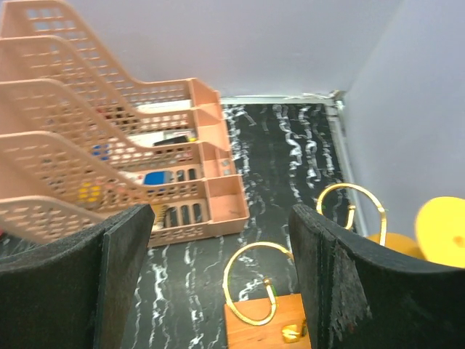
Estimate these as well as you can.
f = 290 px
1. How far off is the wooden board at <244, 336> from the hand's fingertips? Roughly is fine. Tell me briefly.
From the end effector fingertips to the wooden board at <244, 336> it is 40 centimeters.
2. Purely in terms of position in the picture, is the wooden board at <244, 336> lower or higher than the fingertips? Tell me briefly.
In the picture, the wooden board at <244, 336> appears lower than the fingertips.
